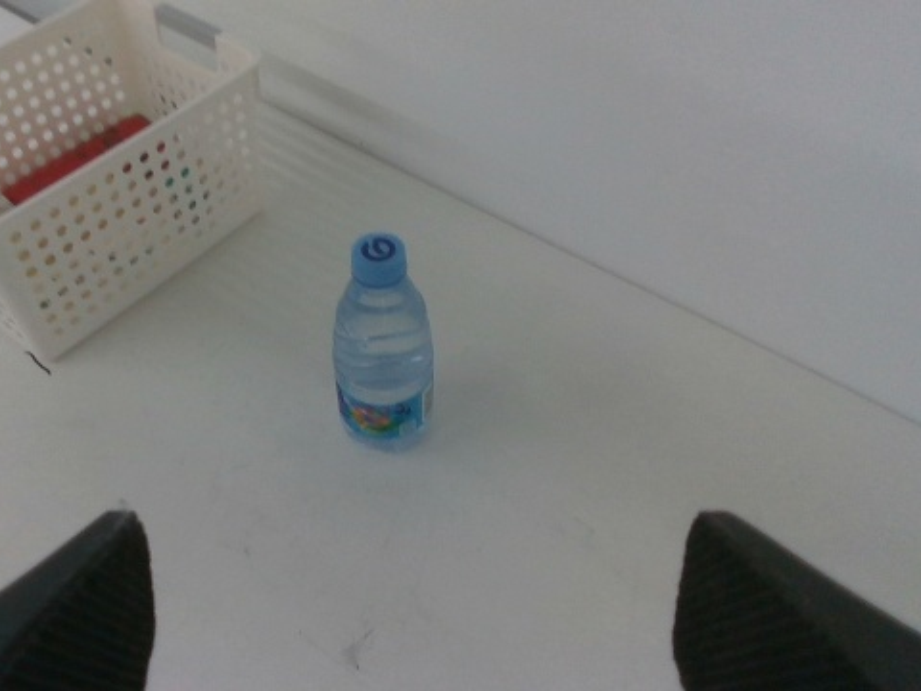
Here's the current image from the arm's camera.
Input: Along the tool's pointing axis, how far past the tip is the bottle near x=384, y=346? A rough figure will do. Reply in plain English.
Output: Only counting the approach direction, the bottle near x=384, y=346 is forward of the fingertip plane by 37 centimetres.
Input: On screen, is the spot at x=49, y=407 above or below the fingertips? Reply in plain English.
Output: The spot at x=49, y=407 appears above the fingertips in the 2D image.
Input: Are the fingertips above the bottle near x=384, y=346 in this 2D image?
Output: No.
